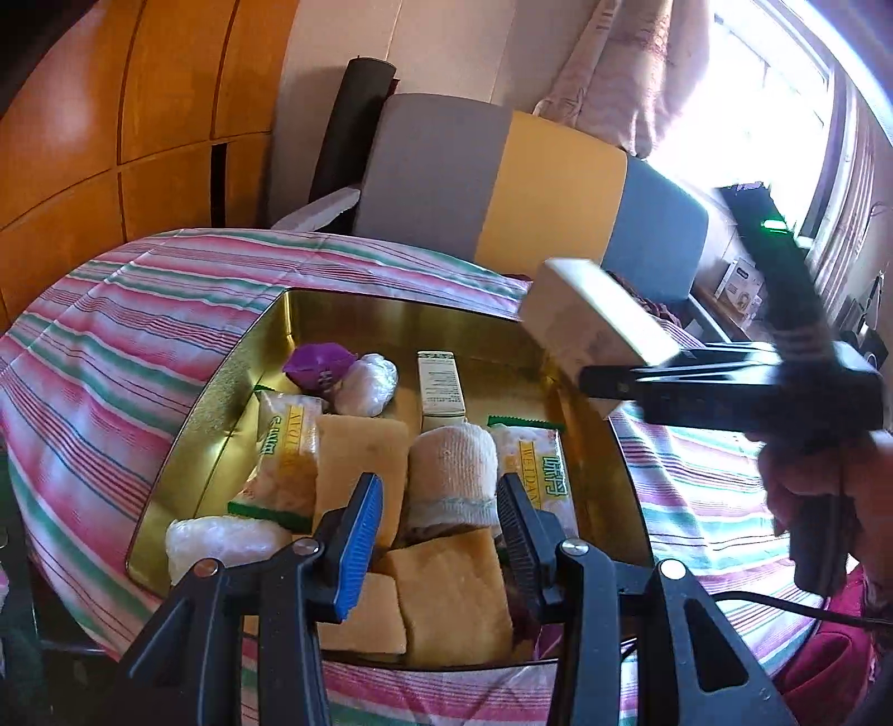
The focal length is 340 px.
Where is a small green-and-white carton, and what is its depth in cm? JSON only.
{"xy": [441, 388], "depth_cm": 25.2}
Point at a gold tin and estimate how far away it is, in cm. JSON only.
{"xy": [239, 380], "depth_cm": 22.6}
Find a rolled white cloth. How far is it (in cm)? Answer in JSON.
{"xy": [451, 475], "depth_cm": 18.2}
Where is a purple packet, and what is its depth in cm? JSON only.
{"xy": [317, 362], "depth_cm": 24.1}
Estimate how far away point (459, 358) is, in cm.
33.6
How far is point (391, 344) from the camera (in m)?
0.328
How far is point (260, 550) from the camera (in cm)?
14.1
